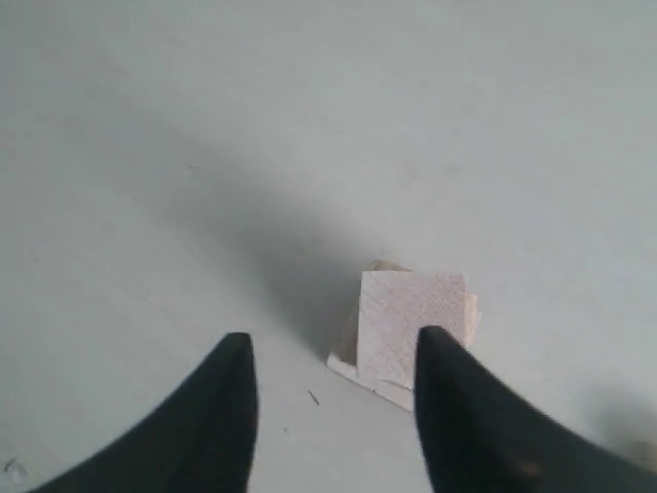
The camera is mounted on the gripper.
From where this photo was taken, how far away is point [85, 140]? around 50.9 cm
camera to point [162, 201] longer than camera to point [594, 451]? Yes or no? yes
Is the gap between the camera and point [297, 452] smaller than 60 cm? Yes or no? yes
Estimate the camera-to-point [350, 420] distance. around 39.9 cm
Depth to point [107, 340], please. around 44.5 cm
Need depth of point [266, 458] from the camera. around 39.9 cm
